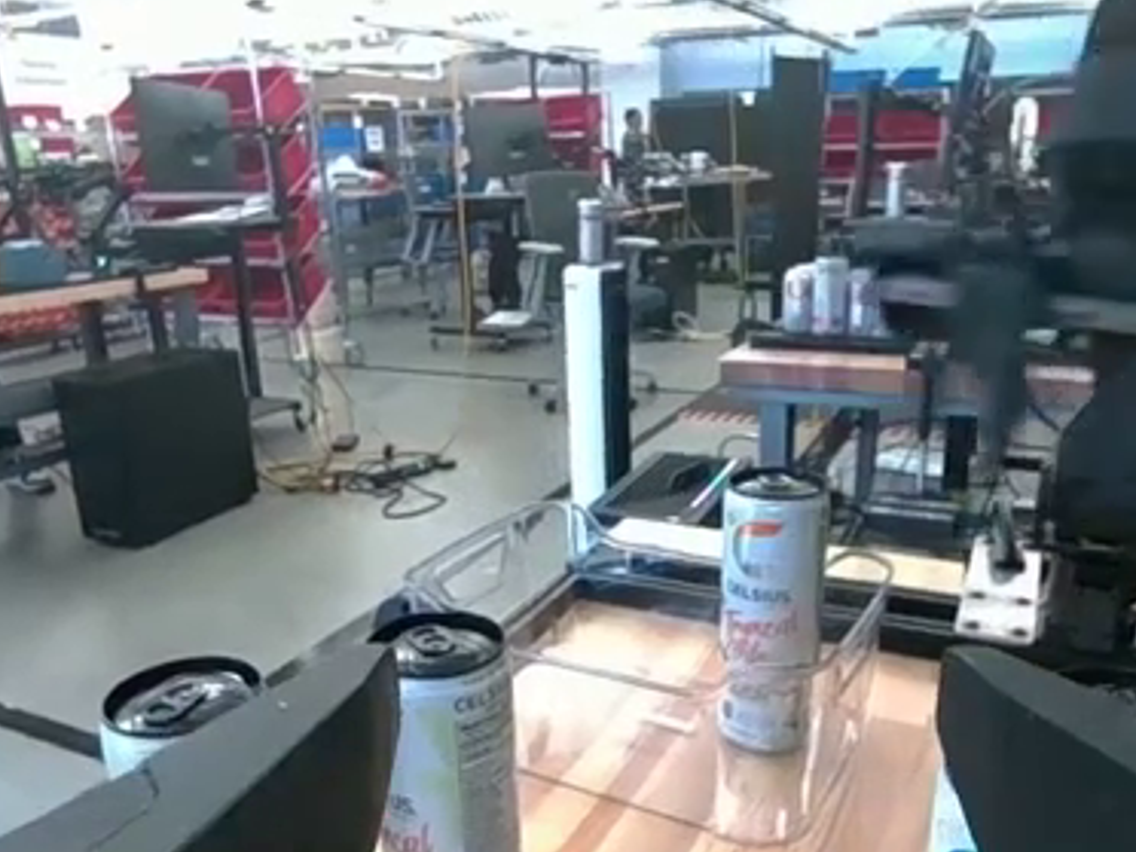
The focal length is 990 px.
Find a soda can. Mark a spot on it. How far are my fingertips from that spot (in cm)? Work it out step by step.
Where the fingertips would meet: pixel (684, 694), depth ≈ 11.0 cm
Soda can: pixel (774, 502), depth ≈ 48.1 cm
Forward = object depth - fingertip depth = 48.1 - 11.0 = 37.1 cm
Right of the fingertips ≈ 7.8 cm
Down from the fingertips ≈ -2.8 cm
Distance = sqrt(forward^2 + right^2 + down^2) = sqrt(37.1^2 + 7.8^2 + (-2.8)^2) = 38.0 cm
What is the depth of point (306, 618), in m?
2.846
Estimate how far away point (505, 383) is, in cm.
517.1
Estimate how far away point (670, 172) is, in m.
4.892
